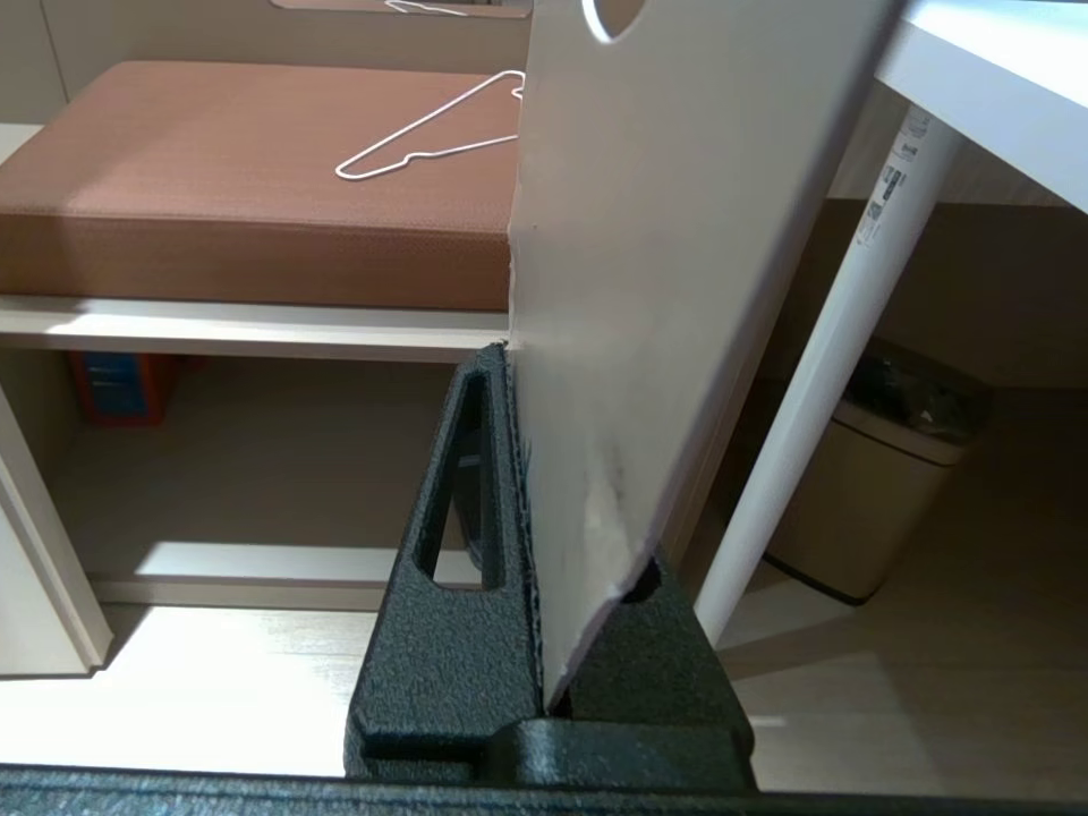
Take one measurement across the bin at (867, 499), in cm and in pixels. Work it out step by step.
Real span ≈ 32.2 cm
Opposite edges: (822, 590), (935, 364)
Span in the image = √((935 − 822)² + (590 − 364)²) = 253 px
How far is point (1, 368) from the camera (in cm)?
81.8
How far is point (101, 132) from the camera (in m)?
0.750
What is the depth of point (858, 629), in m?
0.929
